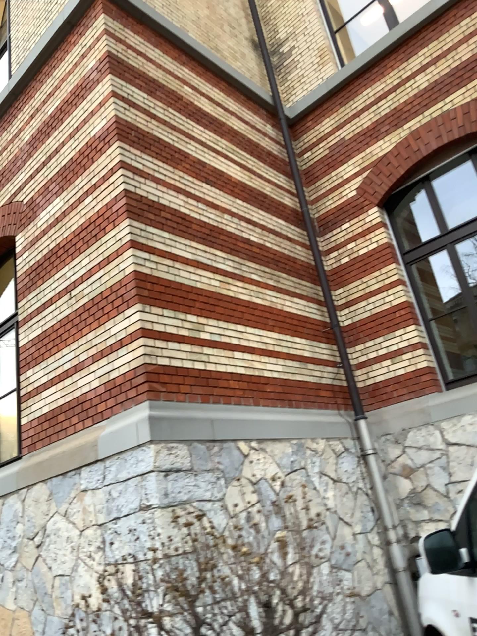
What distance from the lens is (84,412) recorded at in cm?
434

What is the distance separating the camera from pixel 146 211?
4516 mm

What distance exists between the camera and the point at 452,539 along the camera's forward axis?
2.68 m

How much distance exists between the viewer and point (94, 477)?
3.85m

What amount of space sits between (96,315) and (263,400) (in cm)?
164

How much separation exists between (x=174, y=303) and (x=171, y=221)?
0.78 m

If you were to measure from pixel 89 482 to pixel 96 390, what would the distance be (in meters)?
0.75

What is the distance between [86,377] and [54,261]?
1.25 metres

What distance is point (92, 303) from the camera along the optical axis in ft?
14.8

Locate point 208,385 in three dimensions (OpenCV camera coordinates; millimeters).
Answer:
(-241, 620, 4422)

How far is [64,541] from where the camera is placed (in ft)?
12.9

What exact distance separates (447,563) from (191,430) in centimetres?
196

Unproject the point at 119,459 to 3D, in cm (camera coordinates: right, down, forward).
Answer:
(-84, 106, 375)

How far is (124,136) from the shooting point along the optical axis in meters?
4.85

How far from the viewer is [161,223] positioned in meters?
4.57

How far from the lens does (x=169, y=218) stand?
467 centimetres

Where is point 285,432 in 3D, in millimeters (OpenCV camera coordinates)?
(427, 1068, 4645)
